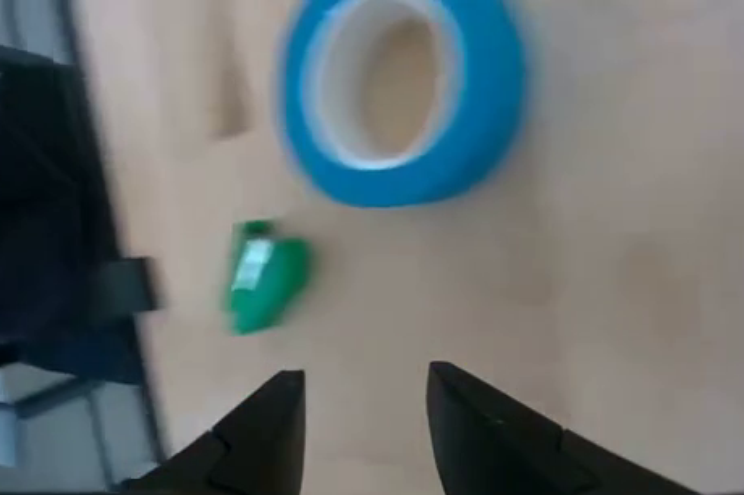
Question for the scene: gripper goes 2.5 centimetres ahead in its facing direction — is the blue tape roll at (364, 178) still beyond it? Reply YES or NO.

YES.

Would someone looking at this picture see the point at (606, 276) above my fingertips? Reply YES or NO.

YES.

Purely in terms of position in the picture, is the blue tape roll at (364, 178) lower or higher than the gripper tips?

Higher.

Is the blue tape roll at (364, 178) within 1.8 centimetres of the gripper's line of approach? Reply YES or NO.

NO.

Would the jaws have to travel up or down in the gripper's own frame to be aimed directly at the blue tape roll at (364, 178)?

Up.

